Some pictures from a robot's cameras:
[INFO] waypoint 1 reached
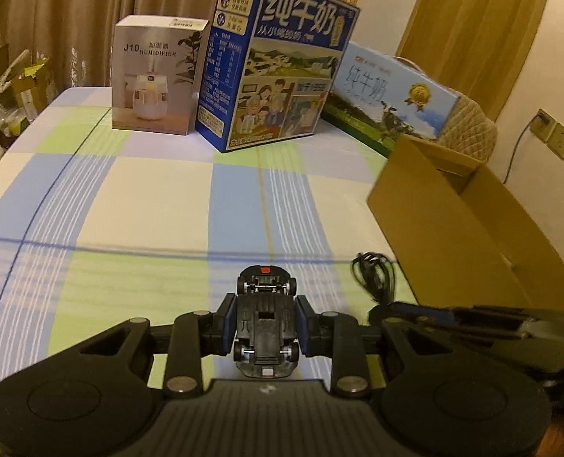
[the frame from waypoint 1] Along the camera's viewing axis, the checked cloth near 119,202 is 12.0 in out.
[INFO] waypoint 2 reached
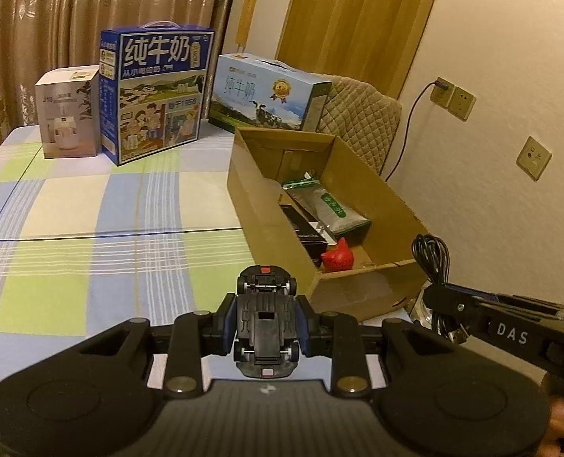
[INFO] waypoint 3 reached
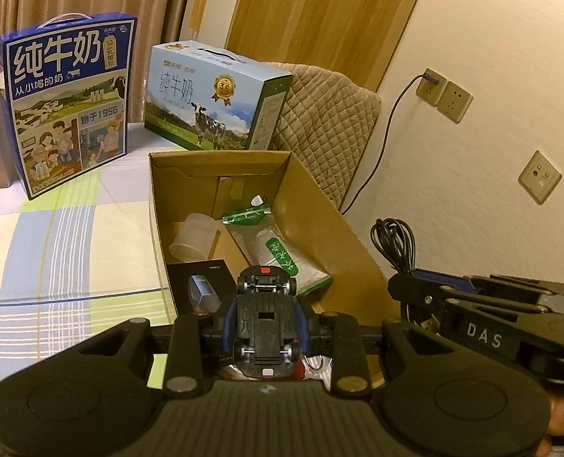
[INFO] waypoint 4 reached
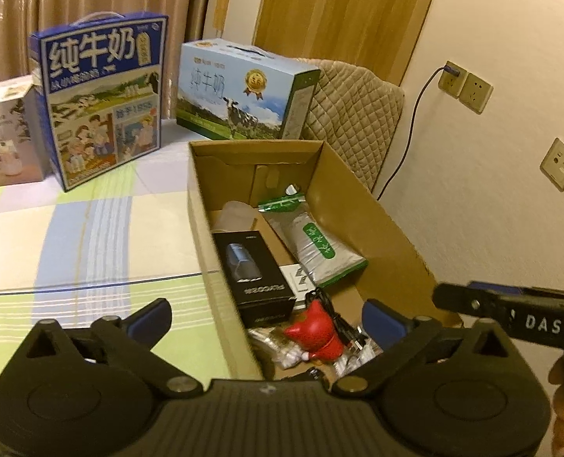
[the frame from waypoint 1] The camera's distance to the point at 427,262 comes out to 12.4 in.
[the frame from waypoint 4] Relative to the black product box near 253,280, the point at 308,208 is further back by 6.8 in.
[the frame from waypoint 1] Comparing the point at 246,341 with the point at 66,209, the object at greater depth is the point at 66,209.
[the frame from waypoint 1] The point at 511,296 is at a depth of 7.8 in.
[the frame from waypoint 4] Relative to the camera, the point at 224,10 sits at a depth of 29.4 in.
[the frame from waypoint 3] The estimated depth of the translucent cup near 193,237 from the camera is 15.4 in.
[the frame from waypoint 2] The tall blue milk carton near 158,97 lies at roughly 19.7 in from the camera.
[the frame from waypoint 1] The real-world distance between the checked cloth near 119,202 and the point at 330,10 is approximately 16.0 in.
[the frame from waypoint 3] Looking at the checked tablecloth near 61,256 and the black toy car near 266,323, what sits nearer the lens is the black toy car.
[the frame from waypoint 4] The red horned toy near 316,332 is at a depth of 11.4 in.
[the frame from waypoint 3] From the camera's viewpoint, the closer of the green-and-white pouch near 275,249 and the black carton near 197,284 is the black carton.
